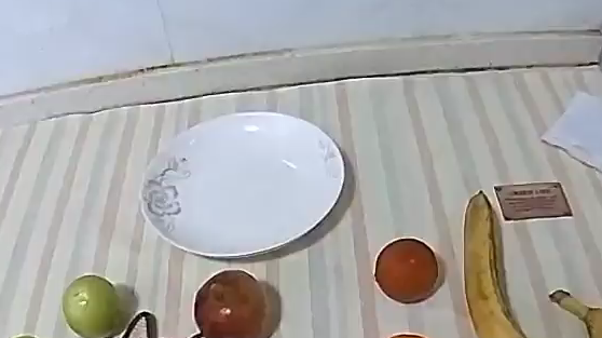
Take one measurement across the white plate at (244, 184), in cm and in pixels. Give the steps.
True size ≈ 21.0 cm
Opposite edges: (142, 185), (342, 185)
Apparent size = 342 - 142 = 200 px
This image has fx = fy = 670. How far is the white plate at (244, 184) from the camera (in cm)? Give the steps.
Depth = focal length × true size / apparent size = 670 × 21.0 / 200 = 70.3 cm
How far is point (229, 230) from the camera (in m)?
0.667
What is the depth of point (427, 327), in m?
0.575
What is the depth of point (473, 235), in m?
0.598
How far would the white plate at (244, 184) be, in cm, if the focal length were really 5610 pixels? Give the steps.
Depth = focal length × true size / apparent size = 5610 × 21.0 / 200 = 589.0 cm
